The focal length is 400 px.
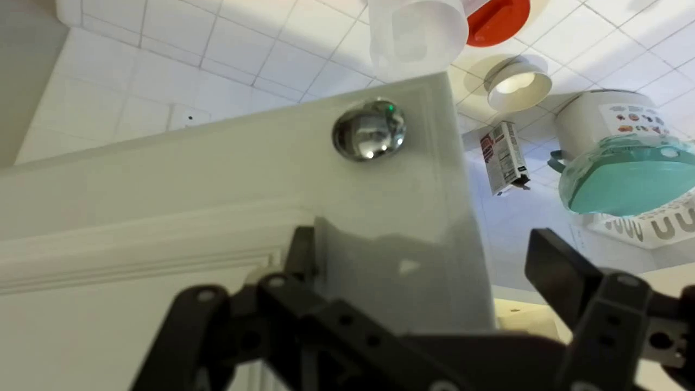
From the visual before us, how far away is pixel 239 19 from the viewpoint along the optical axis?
0.72 metres

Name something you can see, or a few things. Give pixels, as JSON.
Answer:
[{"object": "door", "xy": [244, 163]}, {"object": "round shiny knob", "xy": [369, 131]}]

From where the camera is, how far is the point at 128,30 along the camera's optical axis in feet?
2.41

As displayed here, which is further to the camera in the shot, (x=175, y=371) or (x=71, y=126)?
(x=71, y=126)

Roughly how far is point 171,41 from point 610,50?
871mm

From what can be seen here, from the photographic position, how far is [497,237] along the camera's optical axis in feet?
3.61

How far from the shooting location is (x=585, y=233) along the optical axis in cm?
132.4

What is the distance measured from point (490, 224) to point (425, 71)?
2.131 feet

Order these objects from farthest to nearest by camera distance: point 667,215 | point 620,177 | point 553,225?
1. point 667,215
2. point 553,225
3. point 620,177

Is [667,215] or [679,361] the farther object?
[667,215]

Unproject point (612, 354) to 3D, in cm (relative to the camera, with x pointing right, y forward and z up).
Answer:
(5.3, 8.0, -3.2)

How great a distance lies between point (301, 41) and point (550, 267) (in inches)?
28.36

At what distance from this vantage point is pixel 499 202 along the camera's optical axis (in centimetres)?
116.4

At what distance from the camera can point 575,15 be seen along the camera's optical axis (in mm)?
730

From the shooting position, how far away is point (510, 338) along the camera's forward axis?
0.311 feet

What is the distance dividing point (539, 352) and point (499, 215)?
1.12 meters

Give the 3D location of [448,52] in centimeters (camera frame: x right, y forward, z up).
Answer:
(13.7, 55.0, 19.8)

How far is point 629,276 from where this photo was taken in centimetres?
11.6
